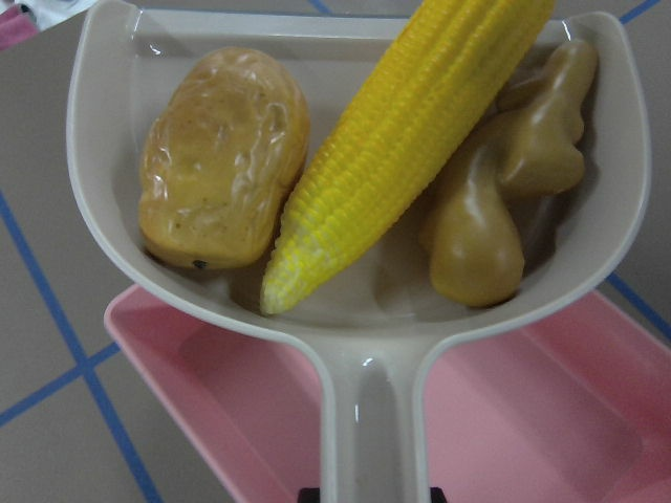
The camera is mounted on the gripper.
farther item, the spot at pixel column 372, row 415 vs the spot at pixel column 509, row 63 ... the spot at pixel column 509, row 63
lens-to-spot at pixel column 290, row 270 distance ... 191 millimeters
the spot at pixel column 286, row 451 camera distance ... 355 millimeters
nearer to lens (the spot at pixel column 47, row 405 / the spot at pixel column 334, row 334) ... the spot at pixel column 334, row 334
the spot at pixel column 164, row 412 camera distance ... 380 millimeters
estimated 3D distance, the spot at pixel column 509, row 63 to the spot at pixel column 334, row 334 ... 126 millimeters
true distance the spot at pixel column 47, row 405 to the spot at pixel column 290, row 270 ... 309 millimeters
